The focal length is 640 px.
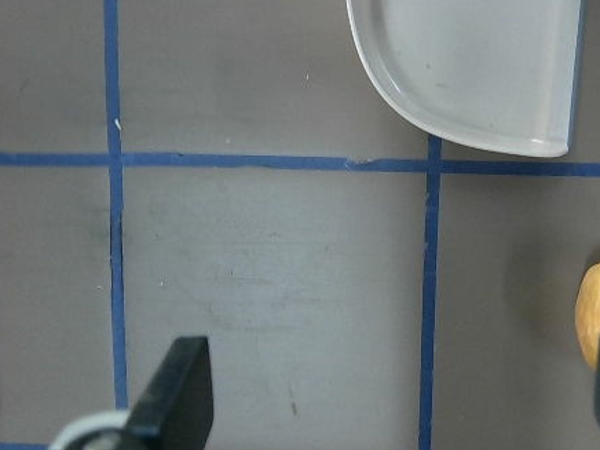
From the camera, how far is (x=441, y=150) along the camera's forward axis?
0.461 meters

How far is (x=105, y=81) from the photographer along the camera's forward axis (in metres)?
0.487

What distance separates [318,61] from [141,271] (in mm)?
209

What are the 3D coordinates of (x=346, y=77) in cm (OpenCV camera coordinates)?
(3.3, -10.7, 46.2)

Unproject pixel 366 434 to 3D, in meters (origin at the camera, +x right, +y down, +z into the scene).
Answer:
(0.052, 0.162, 0.505)

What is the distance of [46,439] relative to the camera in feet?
1.777

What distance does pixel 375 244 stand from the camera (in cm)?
47.9

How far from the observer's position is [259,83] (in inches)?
18.55

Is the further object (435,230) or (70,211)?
(70,211)

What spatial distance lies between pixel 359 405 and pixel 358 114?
0.729 feet

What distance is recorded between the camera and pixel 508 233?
0.464 metres

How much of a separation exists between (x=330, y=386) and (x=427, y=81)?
241 millimetres

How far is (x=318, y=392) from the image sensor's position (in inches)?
19.85

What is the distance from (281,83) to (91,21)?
0.147 meters

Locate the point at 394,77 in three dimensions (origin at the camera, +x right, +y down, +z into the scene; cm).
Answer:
(6.7, -10.5, 45.3)

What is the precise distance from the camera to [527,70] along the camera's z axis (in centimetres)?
43.8

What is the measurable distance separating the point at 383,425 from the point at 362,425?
16mm

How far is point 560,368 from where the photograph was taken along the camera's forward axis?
1.558 feet

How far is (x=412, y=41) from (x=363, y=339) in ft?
0.733
